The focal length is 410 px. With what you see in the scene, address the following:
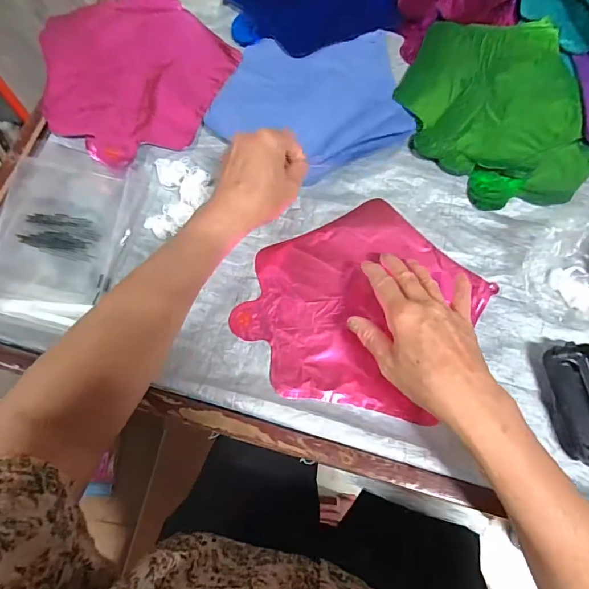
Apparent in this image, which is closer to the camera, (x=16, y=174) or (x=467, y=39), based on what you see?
(x=16, y=174)

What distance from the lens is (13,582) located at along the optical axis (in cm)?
20.6

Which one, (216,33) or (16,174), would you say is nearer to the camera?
(16,174)

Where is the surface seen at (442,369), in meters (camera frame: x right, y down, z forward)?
(0.113, 0.057, 0.315)

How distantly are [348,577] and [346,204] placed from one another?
0.373m

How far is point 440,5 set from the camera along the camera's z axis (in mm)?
573

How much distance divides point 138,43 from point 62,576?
0.575m

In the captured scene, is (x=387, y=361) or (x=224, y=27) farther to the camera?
(x=224, y=27)

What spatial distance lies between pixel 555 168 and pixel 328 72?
0.982 feet

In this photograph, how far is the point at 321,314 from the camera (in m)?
0.433

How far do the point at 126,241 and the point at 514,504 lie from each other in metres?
0.429

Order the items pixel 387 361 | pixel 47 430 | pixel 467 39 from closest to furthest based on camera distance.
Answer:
pixel 47 430 → pixel 387 361 → pixel 467 39

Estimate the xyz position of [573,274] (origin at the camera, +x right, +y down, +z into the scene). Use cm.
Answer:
(30.3, -2.1, 44.8)

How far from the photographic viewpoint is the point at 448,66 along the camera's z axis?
52.6 centimetres

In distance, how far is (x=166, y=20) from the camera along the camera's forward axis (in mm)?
552

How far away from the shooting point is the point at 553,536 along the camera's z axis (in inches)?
11.12

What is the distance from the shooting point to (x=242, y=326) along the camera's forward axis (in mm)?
427

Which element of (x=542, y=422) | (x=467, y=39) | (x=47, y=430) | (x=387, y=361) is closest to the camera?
(x=47, y=430)

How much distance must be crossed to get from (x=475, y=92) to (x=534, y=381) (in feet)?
1.169

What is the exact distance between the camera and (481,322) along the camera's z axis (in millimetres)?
436

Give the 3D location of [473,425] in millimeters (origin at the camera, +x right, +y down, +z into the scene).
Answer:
(130, 95, 300)

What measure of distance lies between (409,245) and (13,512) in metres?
0.403

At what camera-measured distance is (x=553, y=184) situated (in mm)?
480
